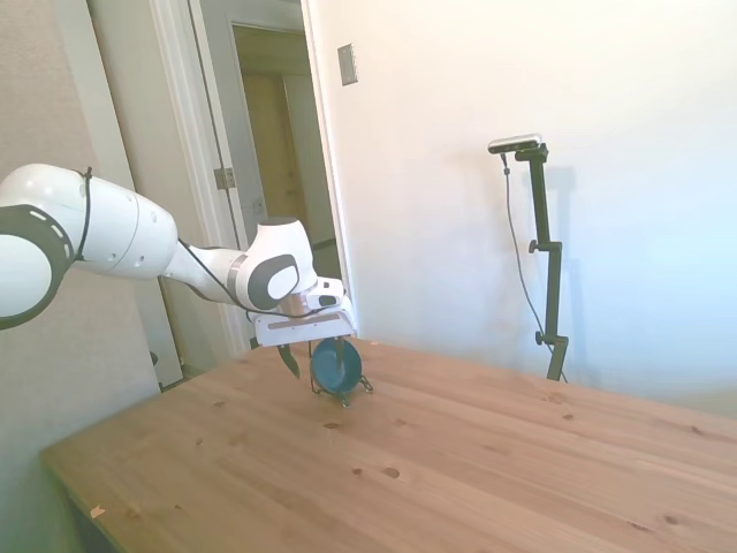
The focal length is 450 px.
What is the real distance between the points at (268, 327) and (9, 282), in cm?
52.7
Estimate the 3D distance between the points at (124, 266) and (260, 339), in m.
0.389
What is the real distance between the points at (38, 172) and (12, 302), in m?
0.155
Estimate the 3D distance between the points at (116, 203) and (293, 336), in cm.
45.1
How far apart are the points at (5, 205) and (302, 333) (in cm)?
52.9
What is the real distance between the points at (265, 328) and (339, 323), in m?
0.143
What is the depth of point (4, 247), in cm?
37.0
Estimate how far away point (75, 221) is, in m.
0.469
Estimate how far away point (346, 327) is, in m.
0.884
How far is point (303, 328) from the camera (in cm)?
88.1
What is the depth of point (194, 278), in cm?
75.3
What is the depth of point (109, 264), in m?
0.518
